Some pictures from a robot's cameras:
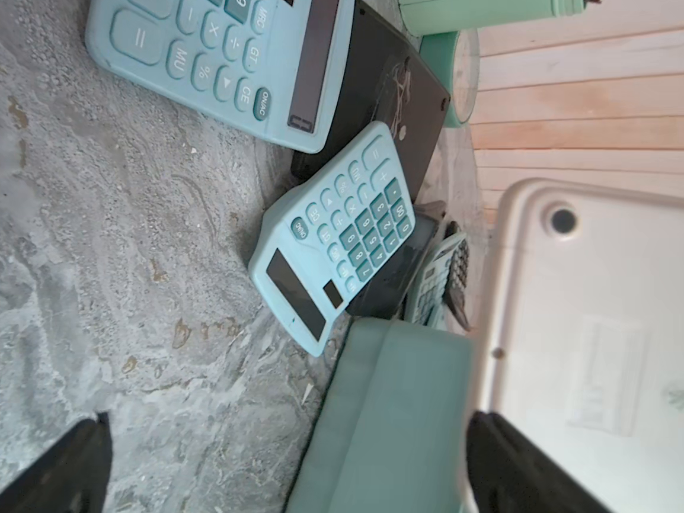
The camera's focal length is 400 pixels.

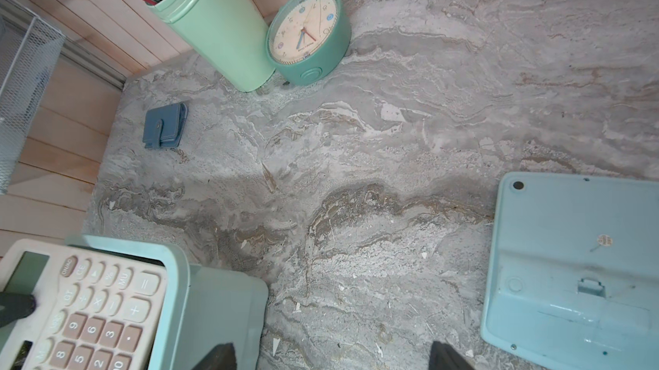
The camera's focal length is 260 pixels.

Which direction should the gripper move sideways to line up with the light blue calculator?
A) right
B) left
A) right
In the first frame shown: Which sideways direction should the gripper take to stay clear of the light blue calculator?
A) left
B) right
B) right
